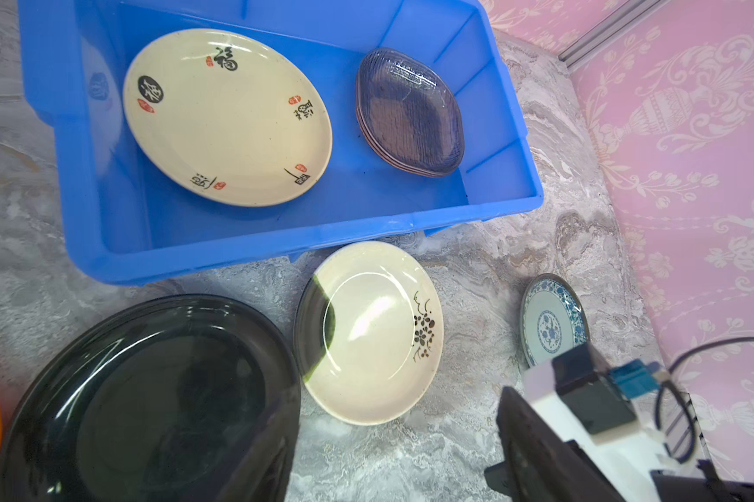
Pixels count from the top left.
The left/right gap between the gripper fingers and the black plate at <159, 412> measures 156 mm to the left.
Straight-line range from the fingertips to the blotched cream plate at <226, 112>: 262 mm.
In the eye-in-hand camera, the up/down gap between the gripper's aim and the black plate at <159, 412> is 94 mm down.
Counting only the direction the gripper points, the black plate at <159, 412> is ahead of the jaw tips by 60 mm.
